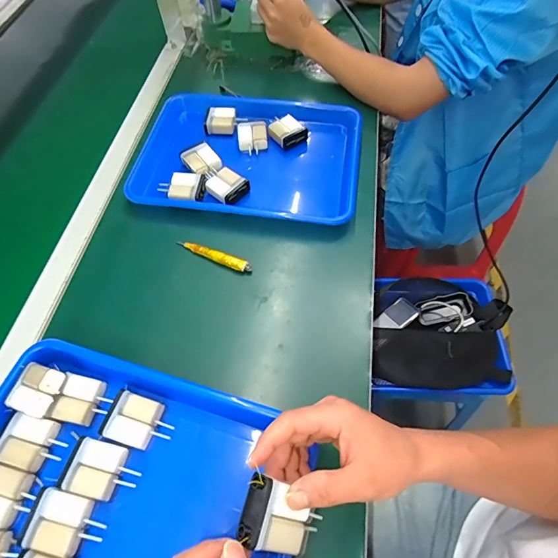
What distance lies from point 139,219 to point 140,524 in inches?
15.01

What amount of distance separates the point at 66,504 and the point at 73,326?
0.20 metres

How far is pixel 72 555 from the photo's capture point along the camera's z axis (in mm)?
336

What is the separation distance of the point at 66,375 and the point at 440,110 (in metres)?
0.75

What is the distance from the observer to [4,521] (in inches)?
13.58

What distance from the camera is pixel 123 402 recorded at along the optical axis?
39.9 centimetres

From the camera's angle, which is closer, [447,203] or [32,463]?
[32,463]

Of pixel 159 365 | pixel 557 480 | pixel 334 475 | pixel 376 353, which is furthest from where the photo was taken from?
pixel 376 353

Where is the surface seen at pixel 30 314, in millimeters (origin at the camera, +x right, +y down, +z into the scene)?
(-312, 44, 483)

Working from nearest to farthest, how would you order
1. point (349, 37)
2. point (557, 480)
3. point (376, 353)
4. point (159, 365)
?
1. point (557, 480)
2. point (159, 365)
3. point (376, 353)
4. point (349, 37)

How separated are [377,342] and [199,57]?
67.5cm

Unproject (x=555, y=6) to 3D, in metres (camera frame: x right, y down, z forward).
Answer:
(0.371, -0.364, 0.514)

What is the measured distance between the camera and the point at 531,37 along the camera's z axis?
53.6 centimetres

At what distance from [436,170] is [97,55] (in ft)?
2.44

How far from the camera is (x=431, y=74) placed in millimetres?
607

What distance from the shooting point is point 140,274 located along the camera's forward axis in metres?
0.53

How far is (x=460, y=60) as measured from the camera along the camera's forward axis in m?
0.55

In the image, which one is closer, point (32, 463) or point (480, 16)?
point (32, 463)

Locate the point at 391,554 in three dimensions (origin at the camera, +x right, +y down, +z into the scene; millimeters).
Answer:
(147, 359, 500)

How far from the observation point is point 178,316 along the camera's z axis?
502 mm

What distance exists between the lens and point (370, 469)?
11.24 inches

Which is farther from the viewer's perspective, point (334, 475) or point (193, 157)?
point (193, 157)

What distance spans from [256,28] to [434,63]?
1.156ft
